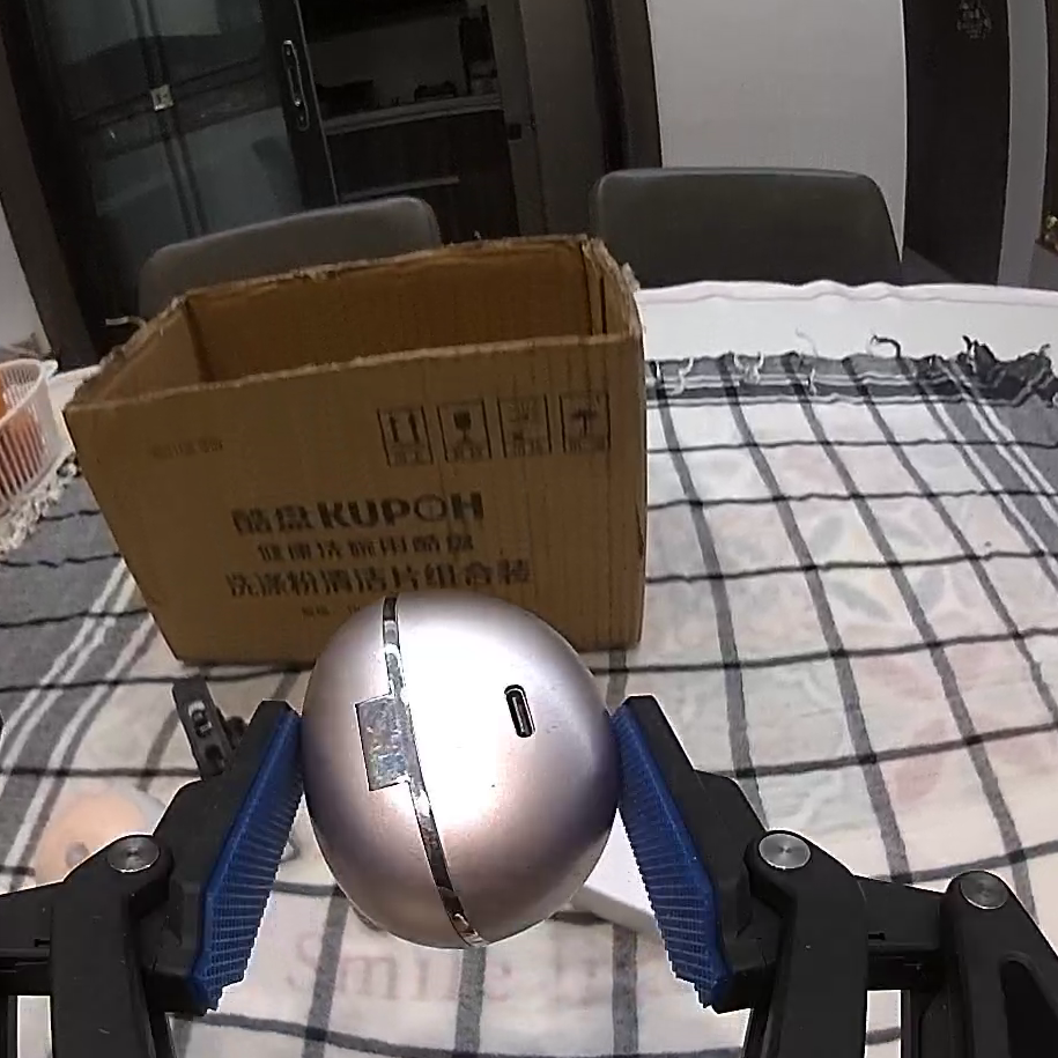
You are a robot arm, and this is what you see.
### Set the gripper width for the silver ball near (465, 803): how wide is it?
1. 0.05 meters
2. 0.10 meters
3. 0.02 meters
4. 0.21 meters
1

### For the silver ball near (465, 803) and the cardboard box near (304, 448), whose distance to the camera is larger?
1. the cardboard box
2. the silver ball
1

